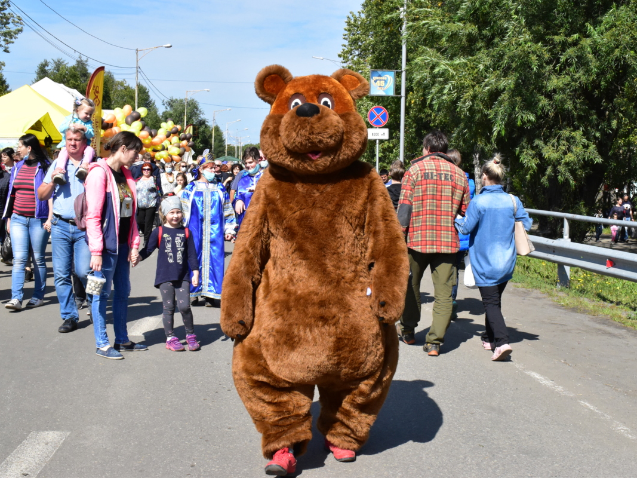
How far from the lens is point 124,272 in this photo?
6323 millimetres

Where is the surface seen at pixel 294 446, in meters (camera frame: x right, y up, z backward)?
(-0.13, -1.11, -3.72)

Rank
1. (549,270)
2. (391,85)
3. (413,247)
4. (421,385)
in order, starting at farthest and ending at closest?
(391,85), (549,270), (413,247), (421,385)

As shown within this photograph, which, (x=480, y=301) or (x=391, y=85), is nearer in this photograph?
(x=480, y=301)

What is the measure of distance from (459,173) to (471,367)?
5.98ft

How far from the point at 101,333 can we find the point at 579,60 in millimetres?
10690

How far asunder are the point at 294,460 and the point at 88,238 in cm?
301

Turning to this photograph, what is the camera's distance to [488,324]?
661 cm

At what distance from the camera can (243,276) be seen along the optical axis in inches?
141

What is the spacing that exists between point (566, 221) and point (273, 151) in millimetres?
7877

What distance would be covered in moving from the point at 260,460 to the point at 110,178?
9.86ft

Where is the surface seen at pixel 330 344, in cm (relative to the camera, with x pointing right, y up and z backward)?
(6, -53, -345)

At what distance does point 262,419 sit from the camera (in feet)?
11.8

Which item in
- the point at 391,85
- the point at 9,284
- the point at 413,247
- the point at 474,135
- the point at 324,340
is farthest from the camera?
the point at 391,85

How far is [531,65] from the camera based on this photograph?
43.1 feet

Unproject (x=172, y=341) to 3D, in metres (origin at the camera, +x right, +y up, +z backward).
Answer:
(-1.38, -0.97, -6.52)

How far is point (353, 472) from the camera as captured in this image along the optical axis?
376cm

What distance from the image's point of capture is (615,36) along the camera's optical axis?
1238 cm

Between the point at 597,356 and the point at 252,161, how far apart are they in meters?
5.09

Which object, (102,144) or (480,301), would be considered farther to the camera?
(102,144)

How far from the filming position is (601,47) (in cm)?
1250

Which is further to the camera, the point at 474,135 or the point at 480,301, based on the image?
the point at 474,135

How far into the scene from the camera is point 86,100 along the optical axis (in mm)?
7526
